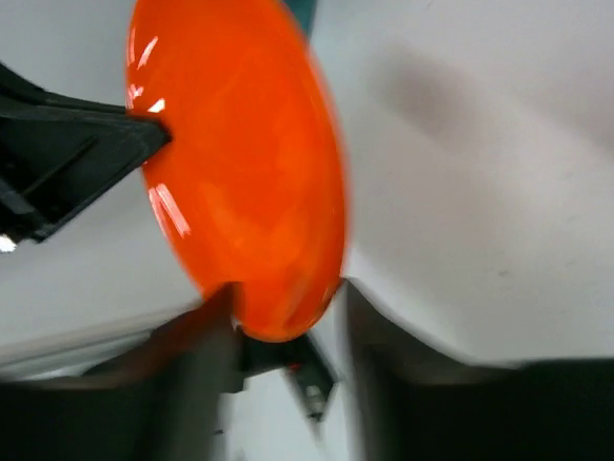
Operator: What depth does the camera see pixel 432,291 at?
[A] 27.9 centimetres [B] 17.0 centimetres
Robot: A
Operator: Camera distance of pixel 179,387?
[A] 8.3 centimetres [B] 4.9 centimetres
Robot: A
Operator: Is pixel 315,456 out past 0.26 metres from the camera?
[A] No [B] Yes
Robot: B
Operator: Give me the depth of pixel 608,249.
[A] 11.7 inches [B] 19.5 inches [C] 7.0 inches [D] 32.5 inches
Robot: C
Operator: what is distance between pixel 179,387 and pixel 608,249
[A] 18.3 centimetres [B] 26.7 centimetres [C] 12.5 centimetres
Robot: A
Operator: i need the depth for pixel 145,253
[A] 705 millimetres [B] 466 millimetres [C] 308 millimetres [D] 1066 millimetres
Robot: A
